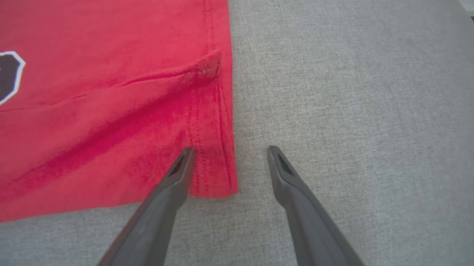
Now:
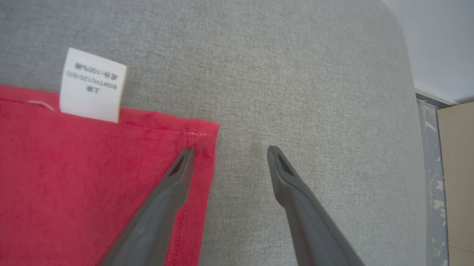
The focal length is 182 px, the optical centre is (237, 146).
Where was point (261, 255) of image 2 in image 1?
[320, 118]
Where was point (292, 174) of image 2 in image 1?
on the gripper
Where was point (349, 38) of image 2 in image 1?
out of view
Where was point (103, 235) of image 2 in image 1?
[171, 116]
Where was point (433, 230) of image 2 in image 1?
out of view
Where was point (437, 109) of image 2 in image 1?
out of view
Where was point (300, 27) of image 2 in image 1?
out of view
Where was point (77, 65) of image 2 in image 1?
out of view
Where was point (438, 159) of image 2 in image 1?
out of view
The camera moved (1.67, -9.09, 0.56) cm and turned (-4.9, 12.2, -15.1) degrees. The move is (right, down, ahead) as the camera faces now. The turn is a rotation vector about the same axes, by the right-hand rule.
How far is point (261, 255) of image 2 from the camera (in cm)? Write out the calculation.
Same point in image 1: (320, 118)
Lens distortion: small
Corrected for the turn = (320, 118) rotated by (4.9, -12.2, 15.1) degrees = (284, 121)
Disparity in y = 121 - 255 = -134 px
Pixels from centre = 121 - 146 = -25 px
Depth = (focal length * move down - pixels from centre * move ahead) / disparity = (182 * (-9.09) - (-25) * 0.56) / (-134) = (-1654.38 - (-14)) / (-134) = -1640.38 / (-134) = 12.2 cm
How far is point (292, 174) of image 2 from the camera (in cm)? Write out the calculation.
Same point in image 1: it moves with the camera, so can't triangulate
Depth: about 8.7 cm
